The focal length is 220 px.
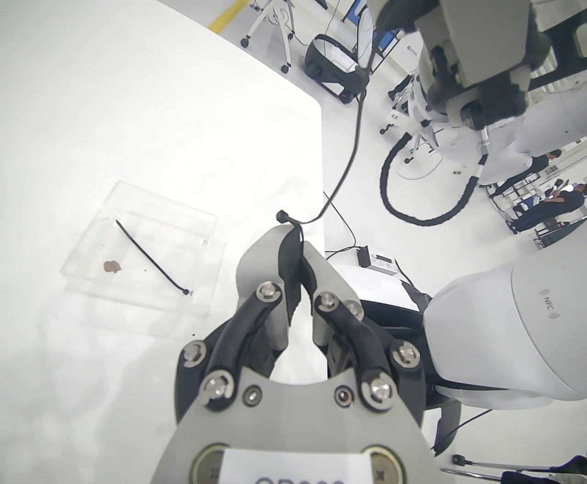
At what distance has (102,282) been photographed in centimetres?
18.6

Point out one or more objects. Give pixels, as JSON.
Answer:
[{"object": "black zip tie", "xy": [284, 214]}, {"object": "shallow clear tray", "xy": [179, 229]}]

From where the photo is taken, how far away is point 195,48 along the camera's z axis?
409 mm

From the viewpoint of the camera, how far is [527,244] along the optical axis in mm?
3523

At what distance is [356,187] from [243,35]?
1.780 meters

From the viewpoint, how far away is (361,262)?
127.3 centimetres

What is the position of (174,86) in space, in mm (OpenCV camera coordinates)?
(-199, -248, 336)

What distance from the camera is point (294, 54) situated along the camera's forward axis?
2299 millimetres

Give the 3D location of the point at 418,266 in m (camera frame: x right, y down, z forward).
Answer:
(0.939, 0.197, 1.708)

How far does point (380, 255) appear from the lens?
1336 millimetres

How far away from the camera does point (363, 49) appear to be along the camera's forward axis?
2.093 metres

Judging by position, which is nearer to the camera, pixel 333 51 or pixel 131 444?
pixel 131 444

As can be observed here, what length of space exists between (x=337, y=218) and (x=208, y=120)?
119.1 centimetres

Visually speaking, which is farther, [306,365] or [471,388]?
[471,388]

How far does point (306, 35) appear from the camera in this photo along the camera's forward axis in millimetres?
2739

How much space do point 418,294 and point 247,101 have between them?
2.923 feet

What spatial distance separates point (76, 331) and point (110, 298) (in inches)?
1.29

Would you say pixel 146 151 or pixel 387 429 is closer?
pixel 387 429
